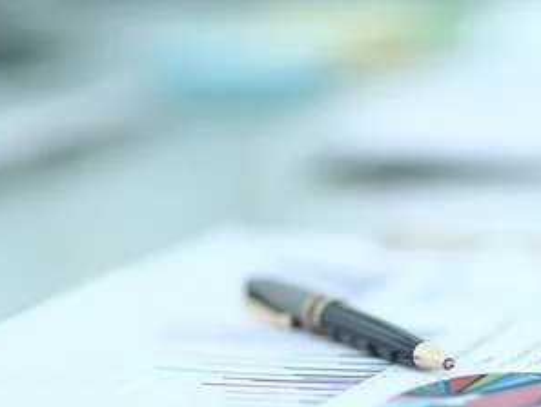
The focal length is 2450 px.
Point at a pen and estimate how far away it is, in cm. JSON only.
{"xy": [341, 323], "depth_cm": 74.9}
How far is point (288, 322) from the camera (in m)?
0.779
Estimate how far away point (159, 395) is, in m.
0.705
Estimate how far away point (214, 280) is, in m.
0.851
